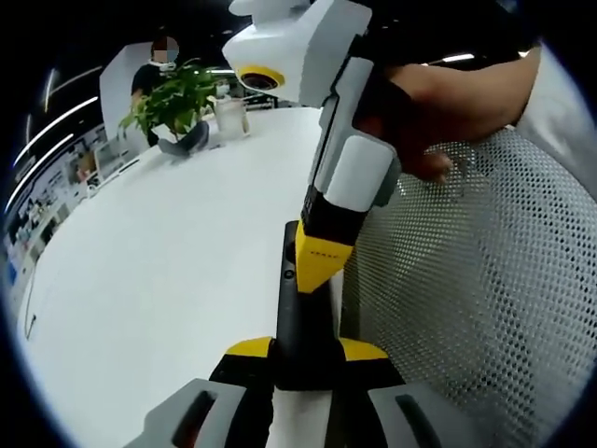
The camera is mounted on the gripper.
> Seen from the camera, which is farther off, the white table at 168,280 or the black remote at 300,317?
white table
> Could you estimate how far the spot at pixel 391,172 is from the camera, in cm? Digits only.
8.2
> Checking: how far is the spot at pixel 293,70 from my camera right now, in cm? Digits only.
7.8
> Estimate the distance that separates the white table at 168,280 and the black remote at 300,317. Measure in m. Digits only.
0.150
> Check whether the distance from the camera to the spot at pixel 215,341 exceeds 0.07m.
Yes.
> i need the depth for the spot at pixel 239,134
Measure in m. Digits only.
0.517
